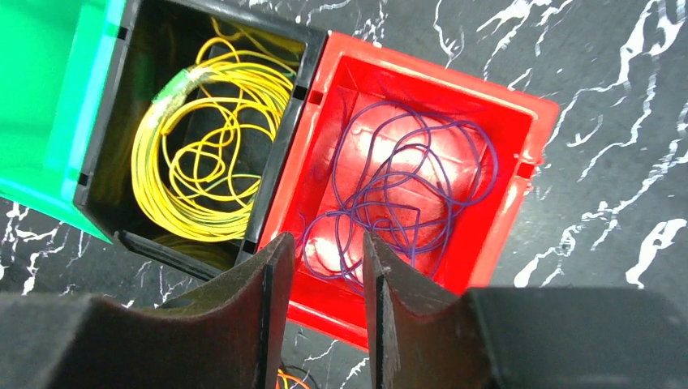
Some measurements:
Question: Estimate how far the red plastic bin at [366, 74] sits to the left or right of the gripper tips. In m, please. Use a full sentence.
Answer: Laterally, the red plastic bin at [366, 74] lies away from the gripper tips by 0.021 metres to the right.

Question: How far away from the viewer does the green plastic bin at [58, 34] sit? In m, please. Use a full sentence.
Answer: From where the picture was taken, the green plastic bin at [58, 34] is about 0.276 metres away.

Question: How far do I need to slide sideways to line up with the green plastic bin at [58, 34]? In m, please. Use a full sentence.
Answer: The arm's lateral step to align the jaws with the green plastic bin at [58, 34] is 0.217 metres to the left.

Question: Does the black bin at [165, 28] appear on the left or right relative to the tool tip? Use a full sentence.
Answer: With the gripper as reference, the black bin at [165, 28] sits to the left.

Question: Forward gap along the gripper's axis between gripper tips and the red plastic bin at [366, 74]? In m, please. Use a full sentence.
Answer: The red plastic bin at [366, 74] lies ahead of the gripper tips, along the gripper axis, by 0.099 metres.

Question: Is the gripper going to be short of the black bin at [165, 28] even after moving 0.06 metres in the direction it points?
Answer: Yes.

